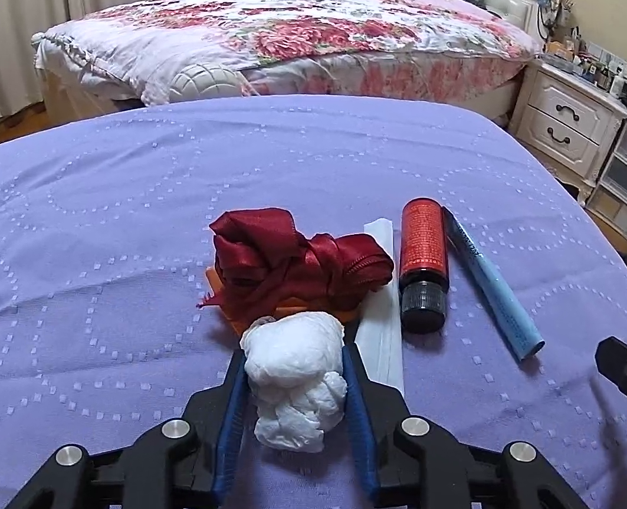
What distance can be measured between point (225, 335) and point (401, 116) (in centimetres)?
26.5

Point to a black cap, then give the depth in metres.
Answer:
(424, 307), 0.142 metres

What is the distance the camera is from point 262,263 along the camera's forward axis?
0.402 feet

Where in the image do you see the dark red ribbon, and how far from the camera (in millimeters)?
[300,263], 124 millimeters

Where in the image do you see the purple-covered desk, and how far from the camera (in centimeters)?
(53, 286), 15.2 centimeters

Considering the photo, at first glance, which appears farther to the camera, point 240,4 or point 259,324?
point 240,4

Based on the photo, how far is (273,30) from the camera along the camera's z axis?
53.8 centimetres

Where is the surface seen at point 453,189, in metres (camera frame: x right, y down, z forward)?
(0.097, -0.045, 0.234)

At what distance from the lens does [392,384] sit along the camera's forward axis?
0.416 ft

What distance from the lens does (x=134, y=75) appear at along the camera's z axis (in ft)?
1.449

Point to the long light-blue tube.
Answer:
(496,286)

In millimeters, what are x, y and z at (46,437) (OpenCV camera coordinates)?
(-105, 71, 100)

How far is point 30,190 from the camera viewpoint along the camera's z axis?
8.27 inches

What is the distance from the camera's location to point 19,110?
1.788 metres

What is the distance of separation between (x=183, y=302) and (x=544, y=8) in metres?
2.181

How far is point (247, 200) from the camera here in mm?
208

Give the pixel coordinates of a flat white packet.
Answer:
(383,339)

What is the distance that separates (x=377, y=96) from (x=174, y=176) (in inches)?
22.77

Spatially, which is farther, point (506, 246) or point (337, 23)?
point (337, 23)

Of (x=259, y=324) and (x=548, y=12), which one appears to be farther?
(x=548, y=12)

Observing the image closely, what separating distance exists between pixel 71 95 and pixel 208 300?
1.373m

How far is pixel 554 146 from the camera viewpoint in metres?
1.399
